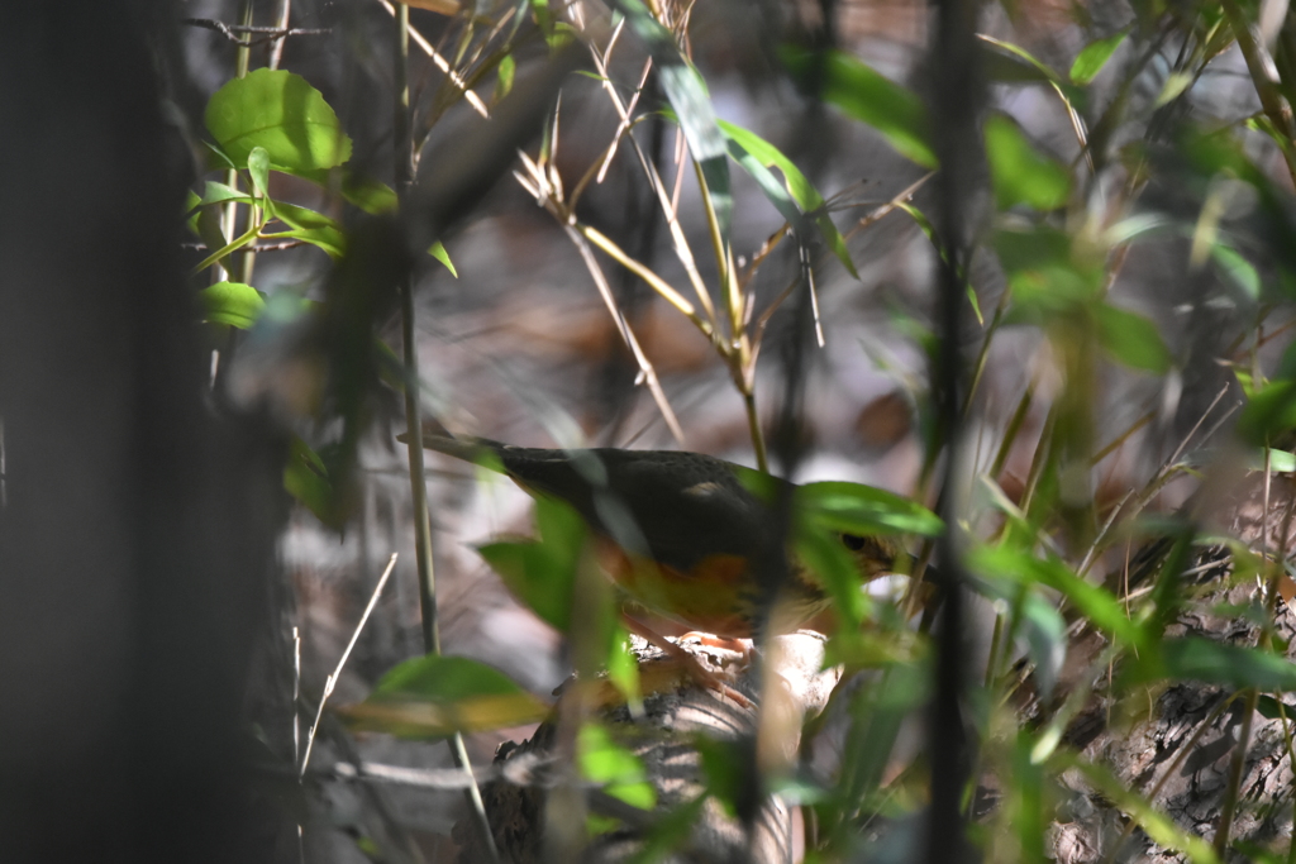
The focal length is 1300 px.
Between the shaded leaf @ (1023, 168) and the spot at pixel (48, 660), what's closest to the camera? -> spot at pixel (48, 660)
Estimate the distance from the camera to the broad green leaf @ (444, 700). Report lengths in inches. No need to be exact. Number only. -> 20
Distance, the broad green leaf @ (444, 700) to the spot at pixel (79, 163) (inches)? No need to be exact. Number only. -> 9
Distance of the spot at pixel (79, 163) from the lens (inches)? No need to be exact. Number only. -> 18
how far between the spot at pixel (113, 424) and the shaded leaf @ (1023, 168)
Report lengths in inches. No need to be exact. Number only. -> 14
